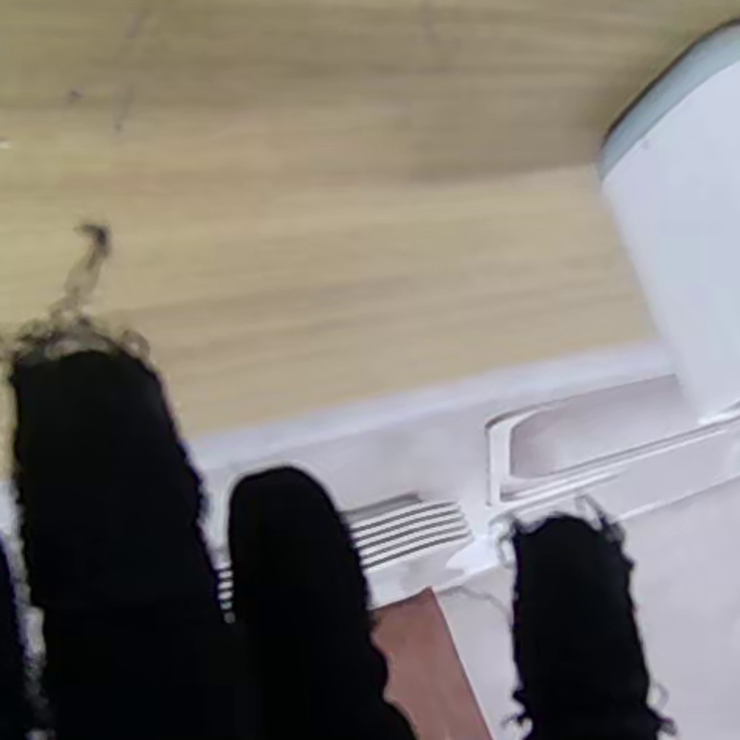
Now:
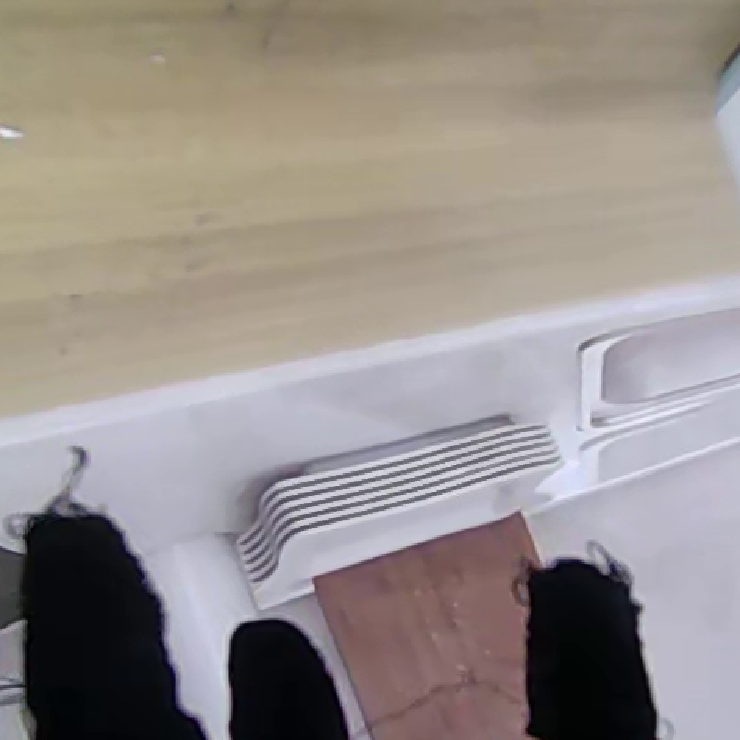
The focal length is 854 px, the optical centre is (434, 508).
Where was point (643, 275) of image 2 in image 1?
[561, 341]
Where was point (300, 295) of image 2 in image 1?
[202, 371]
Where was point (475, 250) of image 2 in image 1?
[381, 322]
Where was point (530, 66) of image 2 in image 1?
[405, 147]
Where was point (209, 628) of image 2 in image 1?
hidden
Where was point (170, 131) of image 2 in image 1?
[29, 216]
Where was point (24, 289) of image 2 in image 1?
out of view
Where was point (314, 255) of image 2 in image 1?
[209, 331]
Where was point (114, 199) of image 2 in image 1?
out of view
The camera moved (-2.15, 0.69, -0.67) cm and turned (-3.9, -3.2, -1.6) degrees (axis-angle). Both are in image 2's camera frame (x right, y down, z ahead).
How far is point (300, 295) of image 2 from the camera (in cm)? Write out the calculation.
In image 1: (202, 371)
Lens distortion: small
Without the rotation = (202, 371) rotated by (3.9, 3.2, 1.6) degrees = (254, 307)
Disparity in x = 254 - 300 = -46 px
Pixels from centre = 254 - 434 = -180 px
Depth = (focal length * move right - pixels from centre * move ahead) / disparity = (854 * (-2.15) - (-180) * (-0.67)) / (-46) = (-1836.1 - 120.6) / (-46) = -1956.7 / (-46) = 42.5 cm
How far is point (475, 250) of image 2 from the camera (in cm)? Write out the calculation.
In image 1: (381, 322)
Lens distortion: small
Without the rotation = (381, 322) rotated by (3.9, 3.2, 1.6) degrees = (434, 260)
Disparity in x = 434 - 475 = -41 px
Pixels from centre = 434 - 434 = 0 px
Depth = (focal length * move right - pixels from centre * move ahead) / disparity = (854 * (-2.15) - 0 * (-0.67)) / (-41) = (-1836.1 - 0) / (-41) = -1836.1 / (-41) = 44.8 cm
